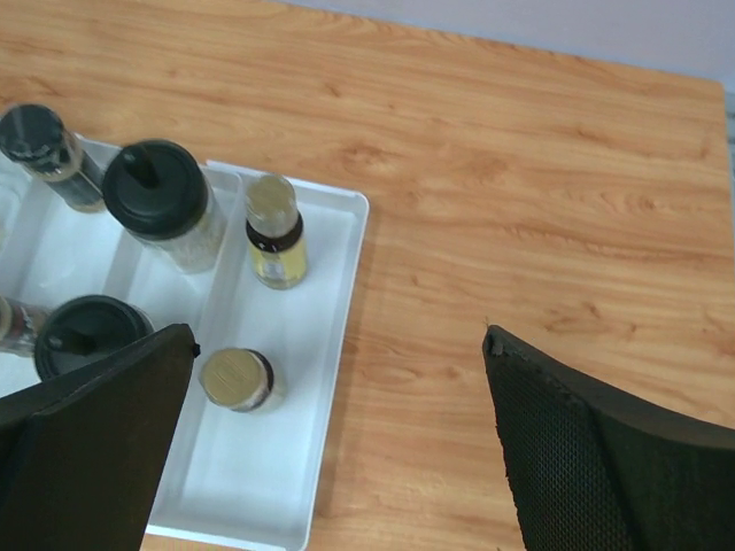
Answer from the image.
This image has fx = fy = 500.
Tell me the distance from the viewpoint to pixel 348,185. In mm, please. Approx. 442 mm
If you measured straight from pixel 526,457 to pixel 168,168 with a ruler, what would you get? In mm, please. Approx. 274 mm
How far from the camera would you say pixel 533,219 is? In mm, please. Approx. 455 mm
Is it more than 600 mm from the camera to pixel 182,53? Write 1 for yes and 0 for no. 0
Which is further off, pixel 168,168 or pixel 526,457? Pixel 168,168
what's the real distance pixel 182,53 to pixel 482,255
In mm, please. Approx. 335 mm
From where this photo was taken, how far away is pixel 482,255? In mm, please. Approx. 441 mm
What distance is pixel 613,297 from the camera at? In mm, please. Approx. 446 mm
